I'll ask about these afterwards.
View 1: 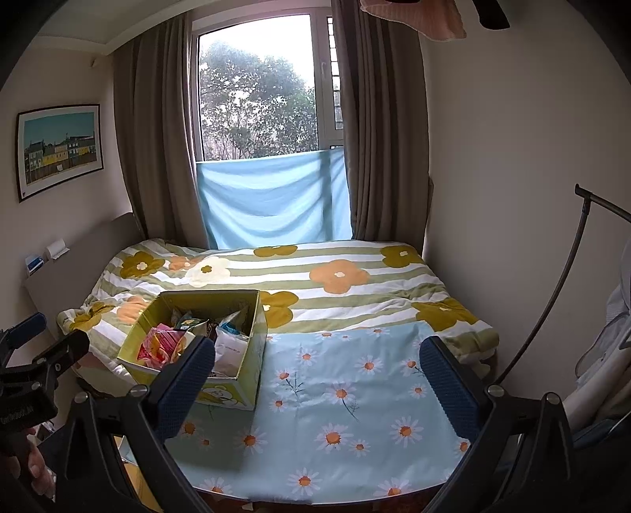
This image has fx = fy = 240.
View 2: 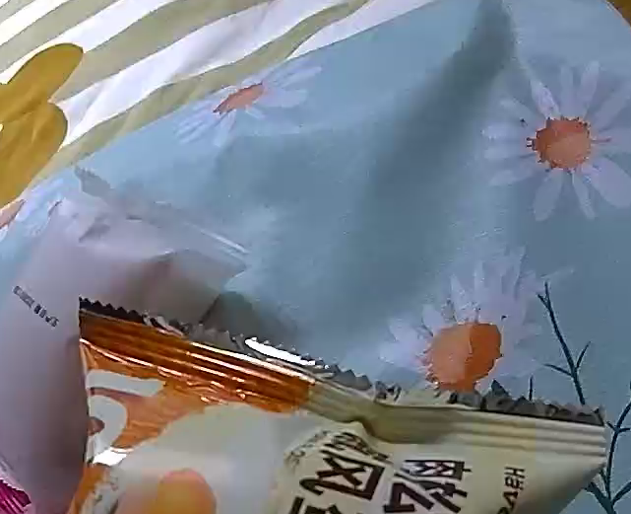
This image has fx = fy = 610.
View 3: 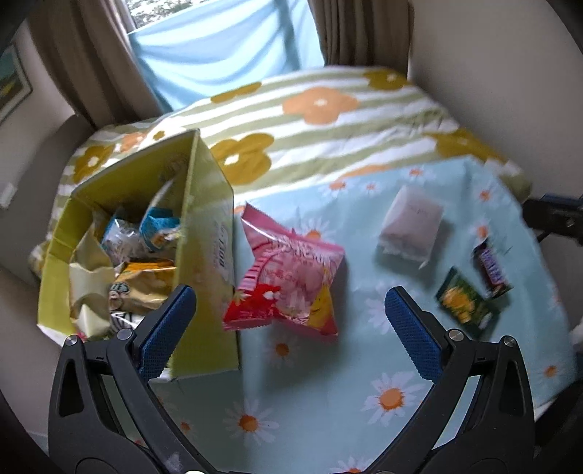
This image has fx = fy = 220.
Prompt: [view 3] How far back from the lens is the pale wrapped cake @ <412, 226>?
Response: 0.22 m.

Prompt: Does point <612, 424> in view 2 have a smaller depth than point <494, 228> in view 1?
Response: Yes.

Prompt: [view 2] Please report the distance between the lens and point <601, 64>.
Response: 0.17 m.

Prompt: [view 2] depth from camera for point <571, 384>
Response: 0.14 m.

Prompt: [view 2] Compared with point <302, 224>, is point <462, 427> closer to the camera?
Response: Yes.

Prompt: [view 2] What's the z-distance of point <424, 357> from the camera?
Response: 0.16 m.

